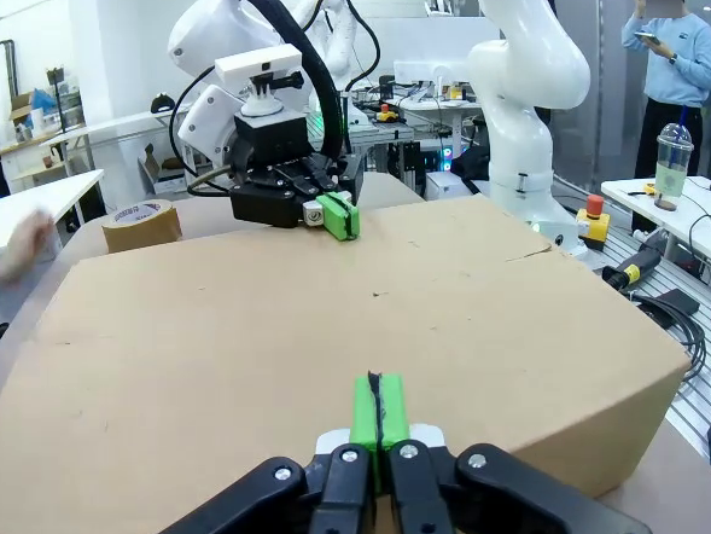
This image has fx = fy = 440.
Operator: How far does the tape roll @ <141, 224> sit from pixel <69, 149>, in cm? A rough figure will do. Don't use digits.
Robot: Three hundred thirty-three centimetres.
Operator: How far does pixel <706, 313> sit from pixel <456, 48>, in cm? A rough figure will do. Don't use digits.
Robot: One hundred eighty-two centimetres.
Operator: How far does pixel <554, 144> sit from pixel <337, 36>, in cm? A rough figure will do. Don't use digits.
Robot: Two hundred fifty-four centimetres.
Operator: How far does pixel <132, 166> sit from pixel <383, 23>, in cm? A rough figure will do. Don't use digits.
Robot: Two hundred thirty-four centimetres.
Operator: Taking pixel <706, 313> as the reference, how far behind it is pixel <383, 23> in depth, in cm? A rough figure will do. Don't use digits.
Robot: One hundred sixty-one centimetres.
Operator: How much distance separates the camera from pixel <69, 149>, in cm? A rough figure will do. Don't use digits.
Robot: Two hundred ninety-eight centimetres.
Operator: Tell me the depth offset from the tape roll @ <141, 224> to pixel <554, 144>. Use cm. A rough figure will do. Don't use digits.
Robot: Three hundred two centimetres.
